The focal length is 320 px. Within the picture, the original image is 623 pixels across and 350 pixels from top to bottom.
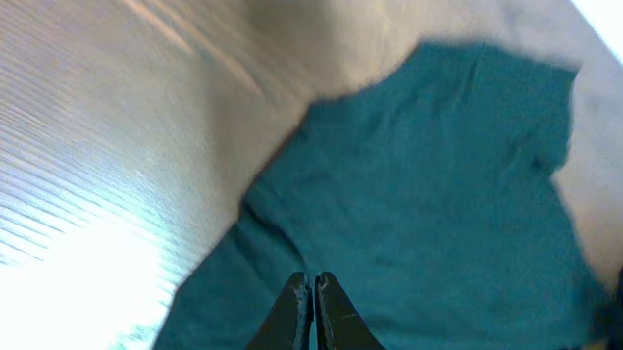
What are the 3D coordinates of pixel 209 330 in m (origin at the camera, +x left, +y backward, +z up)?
(0.081, -0.253, -0.124)

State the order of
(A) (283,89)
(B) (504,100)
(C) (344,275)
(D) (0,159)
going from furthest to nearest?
(B) (504,100) → (C) (344,275) → (A) (283,89) → (D) (0,159)

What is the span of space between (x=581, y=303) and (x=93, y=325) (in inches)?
23.87

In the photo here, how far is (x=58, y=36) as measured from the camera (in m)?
0.209

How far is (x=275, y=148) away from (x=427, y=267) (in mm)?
210

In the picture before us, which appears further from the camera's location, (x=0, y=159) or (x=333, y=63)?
(x=333, y=63)

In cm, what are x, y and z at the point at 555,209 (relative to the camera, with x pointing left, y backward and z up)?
(-33.5, -43.0, -4.7)

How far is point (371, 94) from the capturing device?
307 millimetres

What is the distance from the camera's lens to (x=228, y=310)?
0.258 metres

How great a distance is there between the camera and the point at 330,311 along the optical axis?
67 mm

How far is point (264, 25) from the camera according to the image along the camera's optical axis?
0.265 m

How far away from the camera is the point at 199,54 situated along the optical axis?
24.5cm

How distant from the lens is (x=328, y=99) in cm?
29.0

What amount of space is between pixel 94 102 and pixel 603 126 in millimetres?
638

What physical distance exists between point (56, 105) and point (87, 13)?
0.218 ft

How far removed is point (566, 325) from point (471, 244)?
0.778ft

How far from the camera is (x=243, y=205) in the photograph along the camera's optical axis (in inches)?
10.30

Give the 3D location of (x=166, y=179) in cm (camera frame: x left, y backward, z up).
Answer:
(10.9, -23.8, -0.4)

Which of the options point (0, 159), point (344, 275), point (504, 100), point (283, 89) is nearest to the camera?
point (0, 159)

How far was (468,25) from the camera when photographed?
0.354 m

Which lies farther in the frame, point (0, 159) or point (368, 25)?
point (368, 25)

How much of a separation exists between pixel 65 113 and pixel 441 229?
0.352m

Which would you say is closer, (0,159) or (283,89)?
(0,159)
